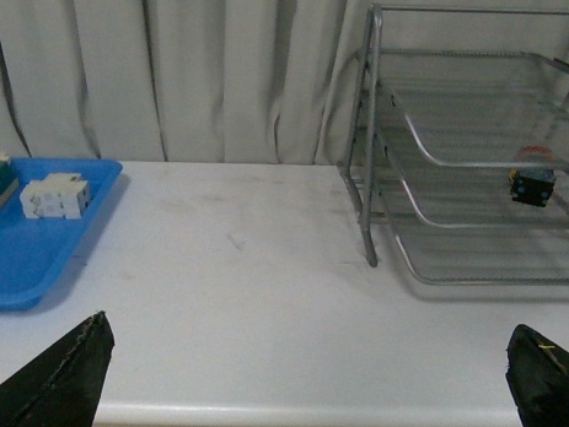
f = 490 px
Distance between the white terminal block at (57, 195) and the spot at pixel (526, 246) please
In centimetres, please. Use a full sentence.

The distance separating the white terminal block at (57, 195) and the spot at pixel (526, 246) is roughly 58.4 cm.

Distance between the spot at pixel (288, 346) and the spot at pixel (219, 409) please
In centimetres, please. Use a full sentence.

The distance separating the spot at pixel (288, 346) and the spot at pixel (219, 409) is roughly 9.1 cm.

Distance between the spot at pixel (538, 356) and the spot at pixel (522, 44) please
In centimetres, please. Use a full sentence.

The distance separating the spot at pixel (538, 356) and the spot at pixel (522, 44) is roughly 68.0 cm.

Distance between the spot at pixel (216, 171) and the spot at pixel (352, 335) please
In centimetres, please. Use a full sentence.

The distance separating the spot at pixel (216, 171) and the spot at pixel (352, 335) is roughly 38.9 cm.

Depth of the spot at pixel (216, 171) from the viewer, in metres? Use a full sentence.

The spot at pixel (216, 171) has a depth from the camera of 0.766 m.

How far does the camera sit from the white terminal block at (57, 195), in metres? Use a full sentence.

The distance from the camera to the white terminal block at (57, 195) is 0.601 m.

